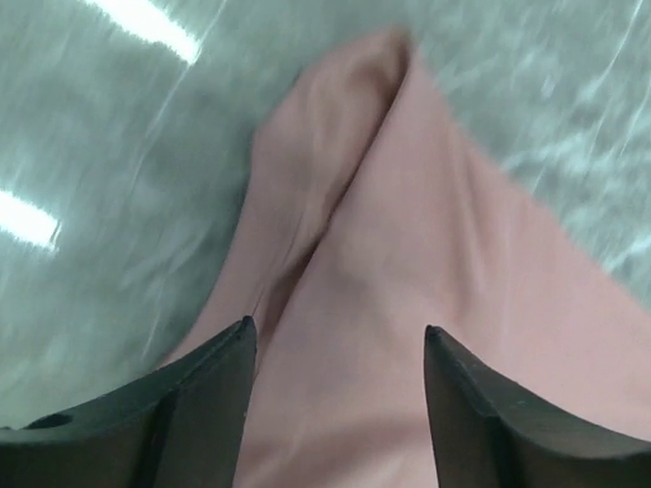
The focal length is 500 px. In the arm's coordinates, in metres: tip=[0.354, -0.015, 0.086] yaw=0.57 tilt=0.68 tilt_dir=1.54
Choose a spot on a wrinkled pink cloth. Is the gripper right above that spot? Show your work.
Wrinkled pink cloth: at (381, 231)
Where the gripper would land: (275, 266)
Offset right in the picture ~ 0.050 m
Offset up in the picture ~ 0.011 m
Picture right, in the arm's axes = (cos(yaw), sin(yaw)) = (cos(0.57), sin(0.57)) = (0.842, 0.540)
Picture up, in the arm's axes = (-sin(yaw), cos(yaw)) = (-0.540, 0.842)
Move = offset right * picture right + offset up * picture up = 0.050 * (0.842, 0.540) + 0.011 * (-0.540, 0.842) = (0.036, 0.036) m
Target = tip + move = (0.354, -0.015) + (0.036, 0.036) = (0.390, 0.021) m
Length of the move = sqrt(0.036**2 + 0.036**2) = 0.051 m
Lined up (within 0.02 m)? 0.051 >= 0.02, so no
